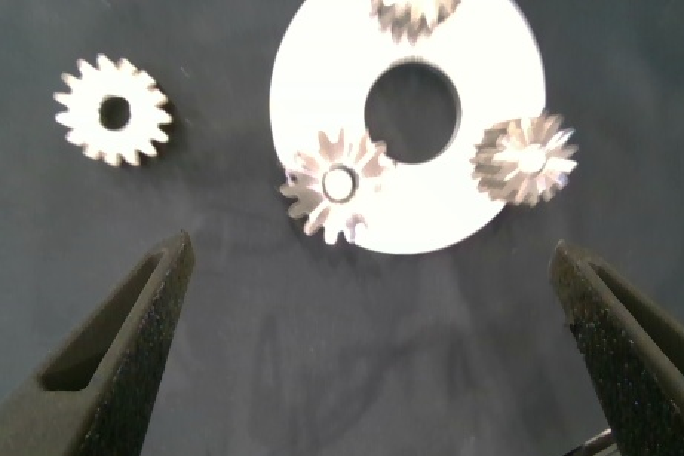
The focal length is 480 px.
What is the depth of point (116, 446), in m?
0.080
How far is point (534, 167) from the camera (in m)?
0.223
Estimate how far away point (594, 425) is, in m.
0.308
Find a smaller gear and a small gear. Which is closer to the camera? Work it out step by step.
Smaller gear: pixel (521, 162), depth ~ 22.2 cm
Small gear: pixel (113, 116), depth ~ 20.1 cm
Depths: 20.1 < 22.2
Closer to the camera: small gear
